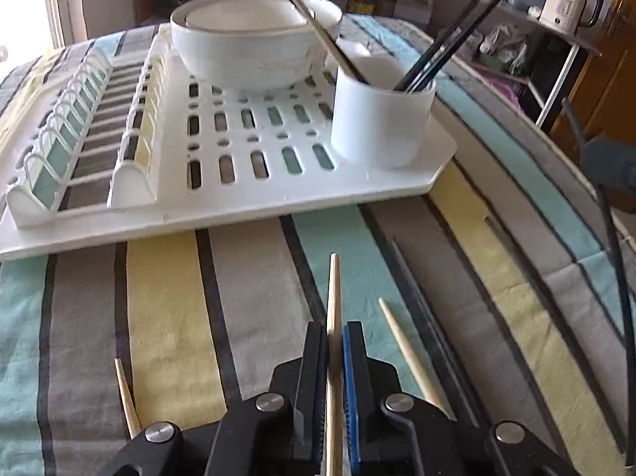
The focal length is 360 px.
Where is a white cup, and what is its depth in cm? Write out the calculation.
Position in the image: (377, 126)
Endpoints: (334, 100), (427, 123)
Apparent size = sqrt((427 - 334)**2 + (123 - 100)**2) = 96 px
Real size ~ 6.4 cm
Depth = focal length * real size / apparent size = 360 * 6.4 / 96 = 24.0 cm
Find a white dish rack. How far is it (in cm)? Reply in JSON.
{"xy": [78, 147], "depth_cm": 22.6}
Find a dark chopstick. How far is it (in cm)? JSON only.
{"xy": [445, 35], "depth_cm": 21.7}
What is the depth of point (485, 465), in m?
0.062
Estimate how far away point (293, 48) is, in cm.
24.2
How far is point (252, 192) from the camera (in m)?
0.217
